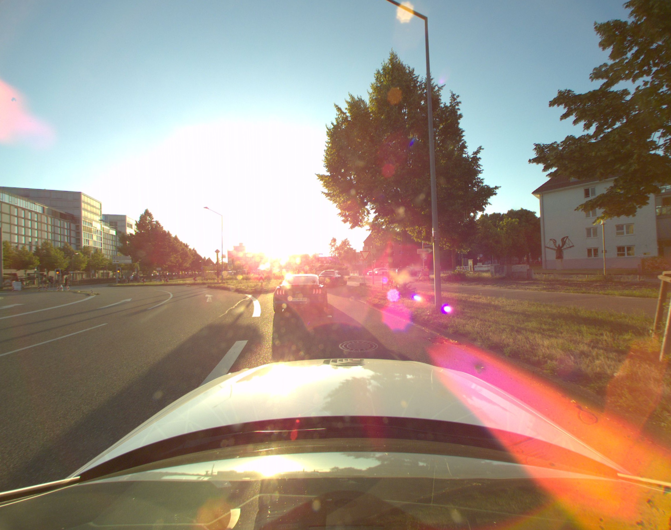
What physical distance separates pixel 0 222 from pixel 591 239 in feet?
472

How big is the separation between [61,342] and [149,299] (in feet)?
32.1

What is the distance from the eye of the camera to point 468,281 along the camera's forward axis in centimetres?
2073

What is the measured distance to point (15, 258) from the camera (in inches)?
2382

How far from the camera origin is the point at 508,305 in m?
8.46

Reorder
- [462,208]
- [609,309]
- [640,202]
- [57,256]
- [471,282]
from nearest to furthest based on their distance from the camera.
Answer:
[640,202] < [609,309] < [462,208] < [471,282] < [57,256]

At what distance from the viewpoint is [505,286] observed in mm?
15503

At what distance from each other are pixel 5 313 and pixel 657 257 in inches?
1852

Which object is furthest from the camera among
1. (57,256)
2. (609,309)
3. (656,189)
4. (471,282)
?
(57,256)

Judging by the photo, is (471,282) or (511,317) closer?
(511,317)

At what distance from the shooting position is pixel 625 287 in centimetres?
1206

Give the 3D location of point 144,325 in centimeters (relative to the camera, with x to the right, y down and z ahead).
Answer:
(-560, 175, 718)

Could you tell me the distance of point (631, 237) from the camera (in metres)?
31.2

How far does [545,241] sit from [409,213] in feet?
128

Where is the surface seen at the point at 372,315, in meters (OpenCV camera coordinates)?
(1.06, 1.68, 8.18)

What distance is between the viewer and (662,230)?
97.9 ft

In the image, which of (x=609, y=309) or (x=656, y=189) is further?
(x=609, y=309)

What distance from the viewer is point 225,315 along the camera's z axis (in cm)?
869

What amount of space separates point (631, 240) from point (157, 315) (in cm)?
4835

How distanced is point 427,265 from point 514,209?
31819mm

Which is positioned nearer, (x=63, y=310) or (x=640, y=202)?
(x=640, y=202)

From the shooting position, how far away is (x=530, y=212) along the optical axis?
243 feet

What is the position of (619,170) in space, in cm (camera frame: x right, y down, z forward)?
(415, -137, 374)
